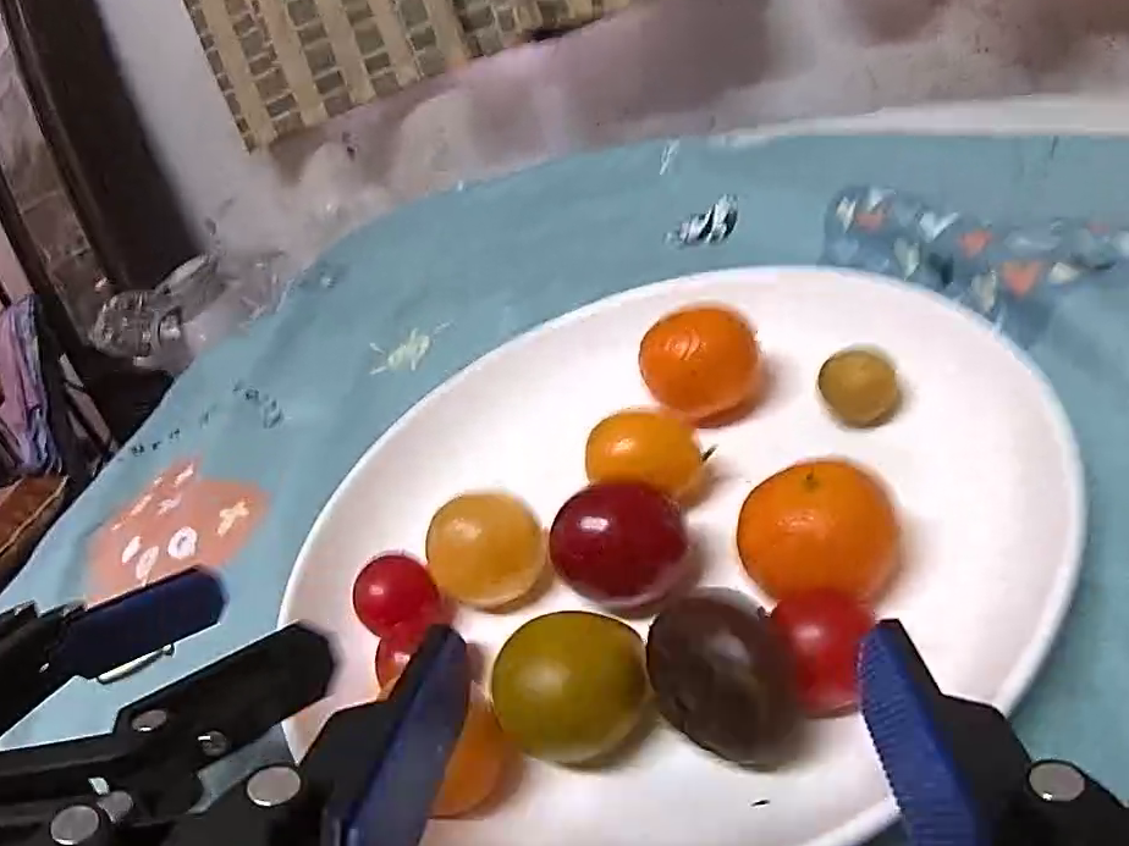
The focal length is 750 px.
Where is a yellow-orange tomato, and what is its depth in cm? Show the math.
Position in the image: (703, 355)
Opposite edges: (640, 373), (759, 354)
Span in the image = √((759 − 640)² + (373 − 354)²) = 121 px
True span ≈ 4.4 cm
Depth = focal length × true span ÷ span in the image = 750 × 4.4 ÷ 121 = 27.3 cm
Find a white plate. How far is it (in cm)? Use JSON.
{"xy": [974, 459], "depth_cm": 21.6}
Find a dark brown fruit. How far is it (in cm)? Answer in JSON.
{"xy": [716, 658], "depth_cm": 16.0}
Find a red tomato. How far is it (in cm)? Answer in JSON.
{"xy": [825, 625], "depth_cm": 16.9}
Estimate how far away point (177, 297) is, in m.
0.902
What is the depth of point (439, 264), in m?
0.509
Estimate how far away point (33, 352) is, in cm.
136.0
